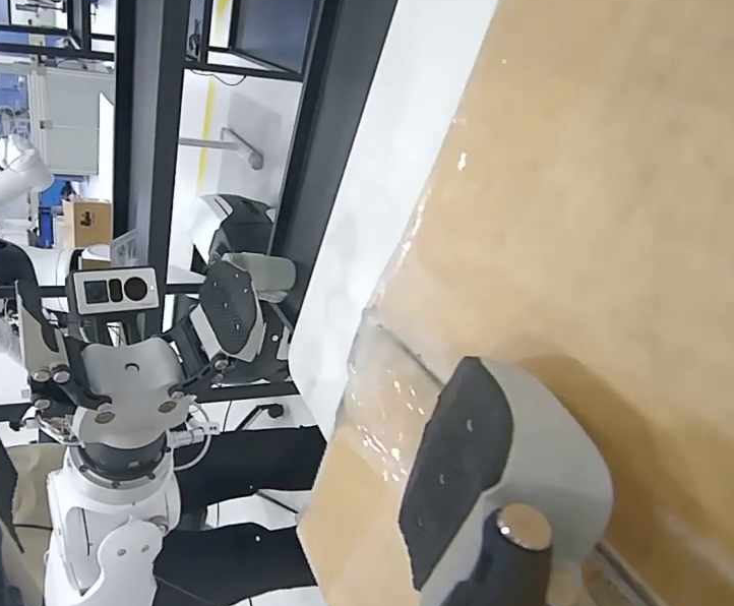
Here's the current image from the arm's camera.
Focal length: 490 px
Estimate the distance between the camera and the point at (679, 353). [cm] A rough figure will do. Digits only.
Answer: 9
Estimate the distance between the camera and the point at (65, 537). [cm] A rough figure will do. Digits only.
Answer: 32
Estimate the distance between the camera and the point at (623, 190). [cm] A rough figure will do. Digits only.
Answer: 10
